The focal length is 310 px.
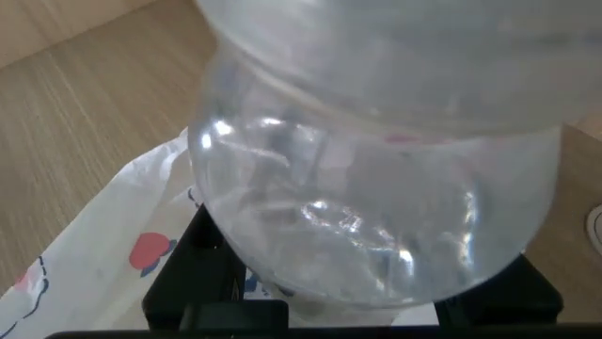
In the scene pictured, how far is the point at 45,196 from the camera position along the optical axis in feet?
0.879

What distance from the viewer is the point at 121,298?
0.579 feet

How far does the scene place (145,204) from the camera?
0.651ft

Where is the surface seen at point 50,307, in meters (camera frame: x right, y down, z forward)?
(-0.125, 0.071, 0.153)

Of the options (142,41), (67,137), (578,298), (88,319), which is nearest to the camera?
(88,319)

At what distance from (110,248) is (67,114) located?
0.745ft

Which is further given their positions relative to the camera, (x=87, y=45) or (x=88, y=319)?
(x=87, y=45)

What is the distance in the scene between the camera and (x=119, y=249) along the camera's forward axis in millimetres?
183

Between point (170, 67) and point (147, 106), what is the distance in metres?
0.066

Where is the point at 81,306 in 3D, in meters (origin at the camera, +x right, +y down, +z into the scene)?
(-0.116, 0.075, 0.161)

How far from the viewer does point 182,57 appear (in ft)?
1.227

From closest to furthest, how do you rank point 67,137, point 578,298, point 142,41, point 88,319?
point 88,319, point 578,298, point 67,137, point 142,41

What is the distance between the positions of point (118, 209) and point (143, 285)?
0.165 ft

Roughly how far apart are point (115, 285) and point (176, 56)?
0.951ft

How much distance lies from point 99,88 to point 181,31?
0.429 feet

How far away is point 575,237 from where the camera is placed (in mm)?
232

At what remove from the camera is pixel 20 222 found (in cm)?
25.4

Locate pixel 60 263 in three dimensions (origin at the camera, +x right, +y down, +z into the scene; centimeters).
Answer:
(-12.7, 5.1, 16.1)

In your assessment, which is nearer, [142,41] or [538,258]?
[538,258]

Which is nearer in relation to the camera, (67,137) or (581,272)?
(581,272)

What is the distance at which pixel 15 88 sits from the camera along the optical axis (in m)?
0.355

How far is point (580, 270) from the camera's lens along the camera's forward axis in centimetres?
21.8

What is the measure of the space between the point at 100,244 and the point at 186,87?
21.4 cm
